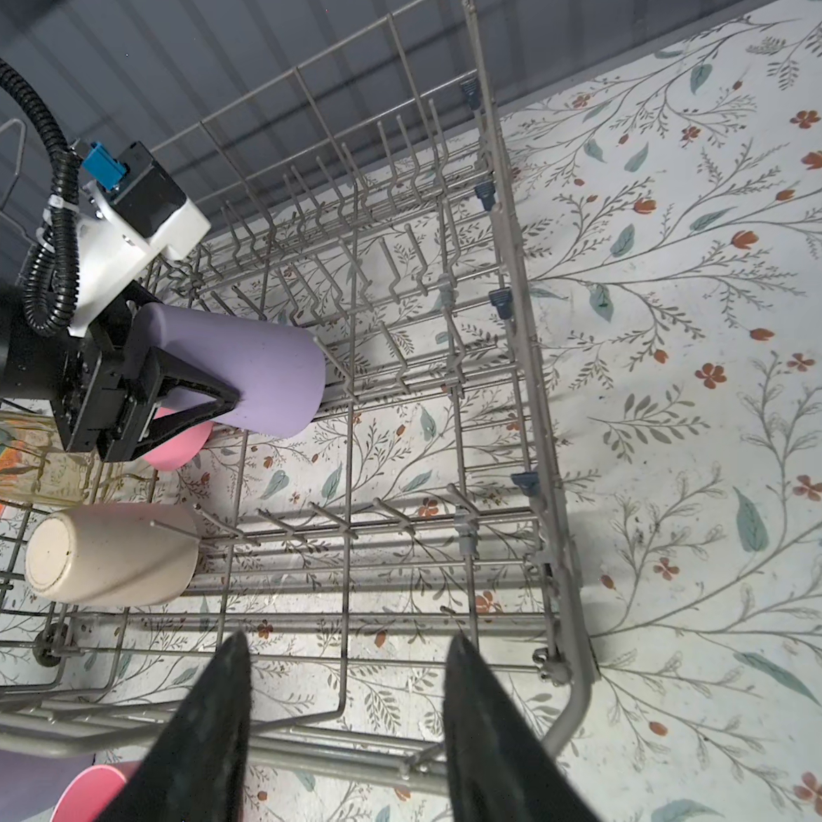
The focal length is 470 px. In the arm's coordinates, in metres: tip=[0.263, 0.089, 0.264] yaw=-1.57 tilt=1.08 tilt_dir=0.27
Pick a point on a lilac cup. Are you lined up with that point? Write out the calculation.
Lilac cup: at (263, 367)
Where the gripper would land if lowered vertically: (528, 685)
Error right in the picture ≈ -0.127 m
Error up in the picture ≈ 0.184 m
Picture right, in the arm's axes = (cos(yaw), sin(yaw)) = (cos(-1.57), sin(-1.57)) = (0.001, -1.000)
Picture up, in the arm's axes = (-sin(yaw), cos(yaw)) = (1.000, 0.001)
Move = error right × picture right + error up × picture up = -0.127 × (0.001, -1.000) + 0.184 × (1.000, 0.001) = (0.184, 0.127) m
Target = tip + move = (0.263, 0.089) + (0.184, 0.127) = (0.447, 0.216) m
Distance to move = √(0.184² + 0.127²) = 0.224 m
Lined up (within 0.02 m)? 0.224 ≥ 0.02, so no
